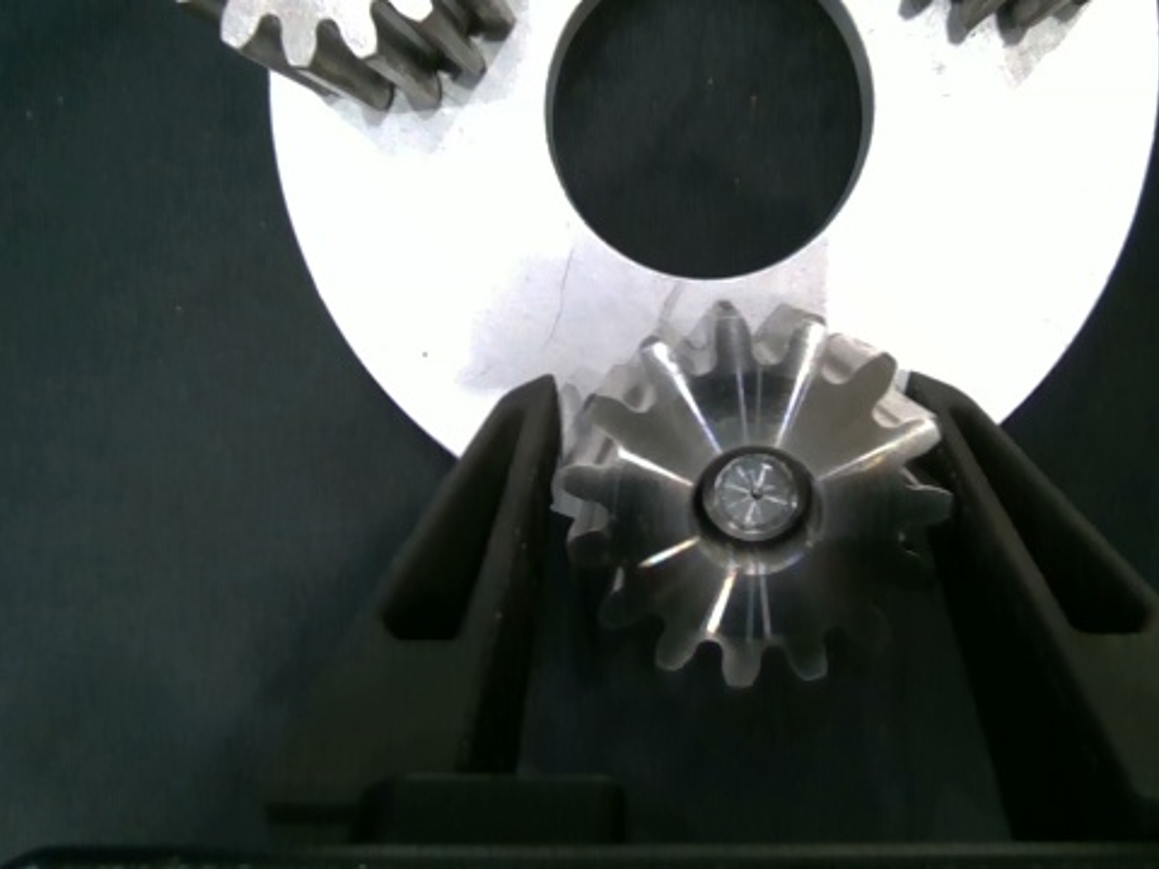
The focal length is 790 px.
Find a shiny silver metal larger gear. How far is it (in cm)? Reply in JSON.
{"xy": [759, 505], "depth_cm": 9.9}
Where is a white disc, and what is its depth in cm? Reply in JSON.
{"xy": [481, 293], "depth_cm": 12.5}
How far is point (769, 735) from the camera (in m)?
0.145
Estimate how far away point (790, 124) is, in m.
0.124
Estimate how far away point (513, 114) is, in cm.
12.0
